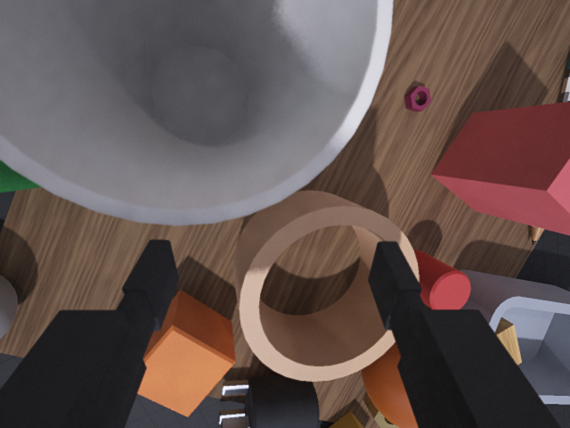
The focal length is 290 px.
Question: Is it the spot at [11, 275] or the tray at pixel [531, 327] that's closer to the camera?
Answer: spot at [11, 275]

Question: Is it the cup at pixel [191, 86] or the nut at pixel [422, 95] that's closer to the camera?
Answer: cup

Question: Is it the block at pixel [514, 165] or the plug at pixel [272, 403] that's closer to the camera?
Answer: block

Question: Is it the cube at pixel [187, 355] or the cylinder at pixel [441, 283] that's closer to the camera?
Answer: cube

